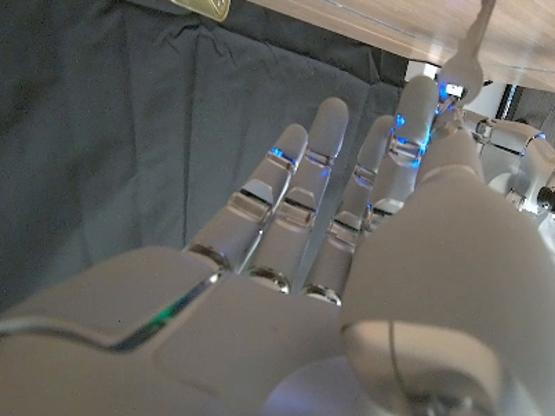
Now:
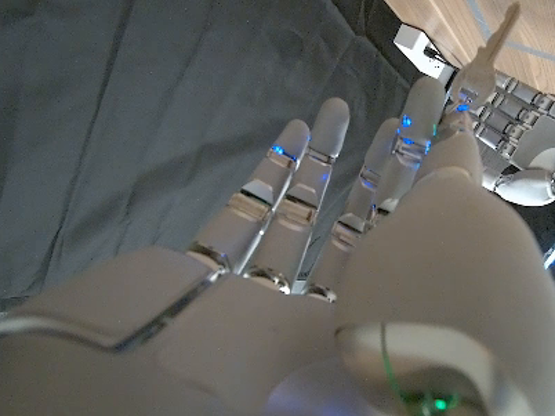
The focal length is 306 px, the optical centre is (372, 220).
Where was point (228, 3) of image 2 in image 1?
[254, 110]
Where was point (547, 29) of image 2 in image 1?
[507, 55]
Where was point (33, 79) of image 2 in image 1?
[145, 211]
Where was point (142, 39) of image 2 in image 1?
[202, 160]
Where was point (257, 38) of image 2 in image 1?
[284, 124]
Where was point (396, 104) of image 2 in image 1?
hidden
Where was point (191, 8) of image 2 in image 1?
[229, 126]
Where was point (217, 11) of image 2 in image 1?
[248, 119]
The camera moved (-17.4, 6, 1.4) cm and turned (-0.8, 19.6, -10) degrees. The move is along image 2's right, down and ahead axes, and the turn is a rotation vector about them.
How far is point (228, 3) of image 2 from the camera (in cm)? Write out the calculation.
Match in image 1: (254, 110)
Lens distortion: small, but non-square pixels can throw off triangulation
Depth ≈ 54.4 cm
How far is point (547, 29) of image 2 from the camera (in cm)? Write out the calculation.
Match in image 1: (507, 55)
Lens distortion: small, but non-square pixels can throw off triangulation
Depth ≈ 41.6 cm
